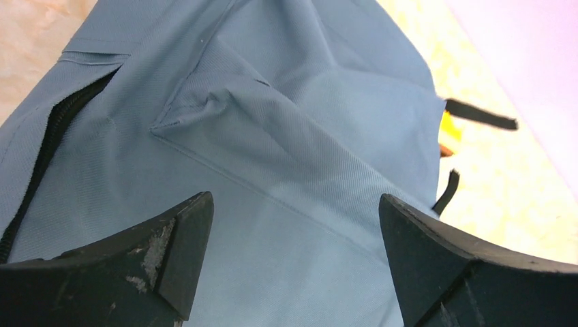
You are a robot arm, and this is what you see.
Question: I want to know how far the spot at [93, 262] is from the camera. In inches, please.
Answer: 2.5

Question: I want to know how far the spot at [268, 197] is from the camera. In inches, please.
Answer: 7.6

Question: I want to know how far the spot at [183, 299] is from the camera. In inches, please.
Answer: 4.5

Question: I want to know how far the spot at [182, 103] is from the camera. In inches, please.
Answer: 7.0

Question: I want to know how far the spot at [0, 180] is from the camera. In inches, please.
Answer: 5.2

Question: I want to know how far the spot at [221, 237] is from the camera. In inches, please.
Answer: 6.9

